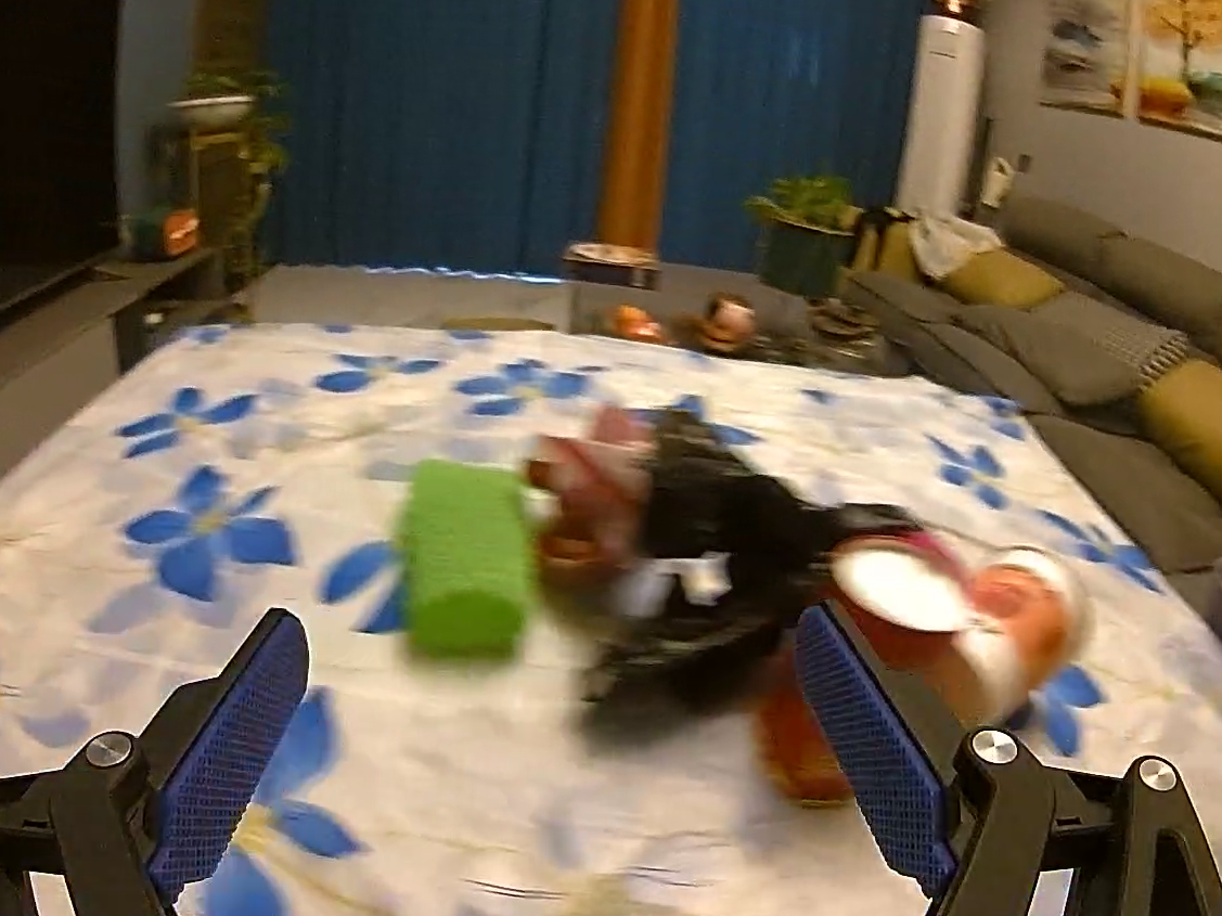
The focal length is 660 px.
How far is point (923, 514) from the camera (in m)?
0.38
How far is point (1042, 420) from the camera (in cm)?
127.6
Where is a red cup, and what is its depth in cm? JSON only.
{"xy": [897, 601], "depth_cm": 18.3}
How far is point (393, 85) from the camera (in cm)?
269.6
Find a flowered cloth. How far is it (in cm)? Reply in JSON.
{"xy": [452, 888], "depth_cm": 16.6}
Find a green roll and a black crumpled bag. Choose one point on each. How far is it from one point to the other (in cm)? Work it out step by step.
Green roll: pixel (465, 557), depth ≈ 26.5 cm
Black crumpled bag: pixel (737, 515), depth ≈ 25.1 cm
Offset in the image plane ≈ 10.9 cm
Depth offset = 26.5 - 25.1 = 1.4 cm
Straight-line distance = sqrt(offset in the image plane^2 + depth offset^2) = sqrt(10.9^2 + 1.4^2) = 11.0 cm
